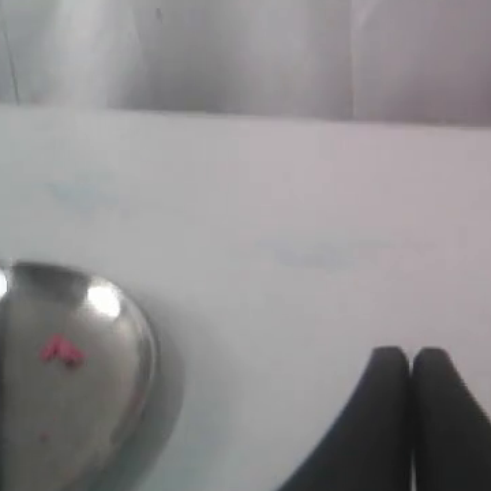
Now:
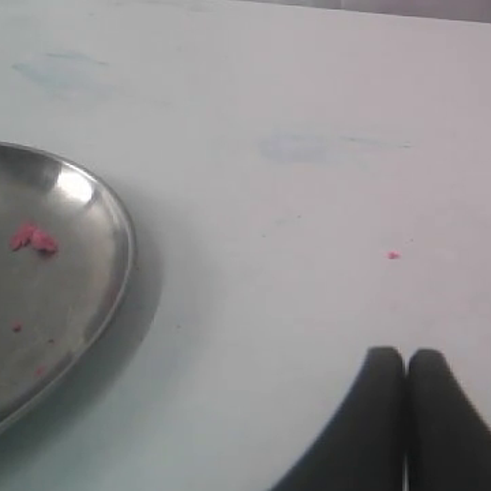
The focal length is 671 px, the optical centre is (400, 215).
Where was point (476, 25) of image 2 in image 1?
[481, 129]
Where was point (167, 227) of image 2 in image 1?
[188, 333]
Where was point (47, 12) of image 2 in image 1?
[79, 133]
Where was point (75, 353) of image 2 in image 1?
[102, 457]
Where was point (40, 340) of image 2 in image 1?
[65, 450]
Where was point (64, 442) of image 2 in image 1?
out of view
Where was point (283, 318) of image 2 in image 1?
[300, 421]
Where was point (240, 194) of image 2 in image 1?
[259, 299]
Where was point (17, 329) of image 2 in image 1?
[44, 439]
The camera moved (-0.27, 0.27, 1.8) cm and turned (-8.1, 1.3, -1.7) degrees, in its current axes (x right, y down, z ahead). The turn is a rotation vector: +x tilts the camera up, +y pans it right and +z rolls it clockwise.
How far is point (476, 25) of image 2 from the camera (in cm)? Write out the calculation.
Same point in image 1: (481, 129)
Lens distortion: small
Corrected for the turn = (481, 129) rotated by (8.1, -1.3, 1.7) degrees = (472, 33)
Parallax in y = 33 - 25 = 8 px, too small to triangulate
Estimated depth ≈ 71.7 cm
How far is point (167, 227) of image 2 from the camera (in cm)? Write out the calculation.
Same point in image 1: (188, 333)
Lens distortion: small
Corrected for the turn = (188, 333) rotated by (8.1, -1.3, 1.7) degrees = (172, 231)
Parallax in x = 172 - 167 = 5 px, too small to triangulate
Estimated depth ≈ 40.7 cm
